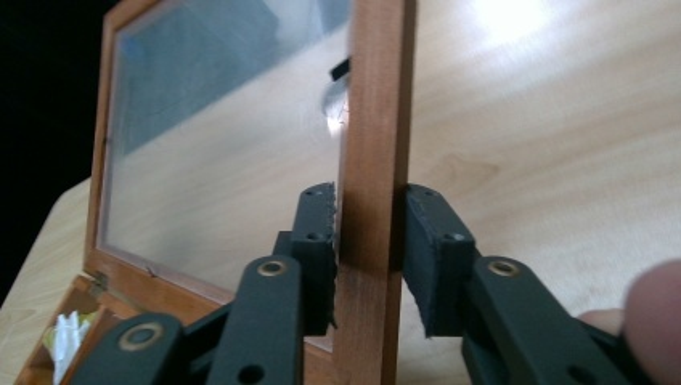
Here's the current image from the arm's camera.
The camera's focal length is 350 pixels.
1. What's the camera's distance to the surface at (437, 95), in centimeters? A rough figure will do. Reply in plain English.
The z-distance from the camera to the surface at (437, 95) is 21 centimeters.
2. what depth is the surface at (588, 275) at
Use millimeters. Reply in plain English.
Seen from the camera, the surface at (588, 275) lies at a depth of 127 millimeters.
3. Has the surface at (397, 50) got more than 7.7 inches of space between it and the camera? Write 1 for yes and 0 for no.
0
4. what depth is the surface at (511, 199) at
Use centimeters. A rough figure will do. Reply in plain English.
From the viewpoint of this photo, the surface at (511, 199) is 15 centimeters away.
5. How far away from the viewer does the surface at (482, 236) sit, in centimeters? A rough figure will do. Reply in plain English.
The distance from the camera to the surface at (482, 236) is 15 centimeters.
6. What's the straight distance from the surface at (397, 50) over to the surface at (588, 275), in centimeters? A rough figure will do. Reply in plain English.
The distance from the surface at (397, 50) to the surface at (588, 275) is 11 centimeters.
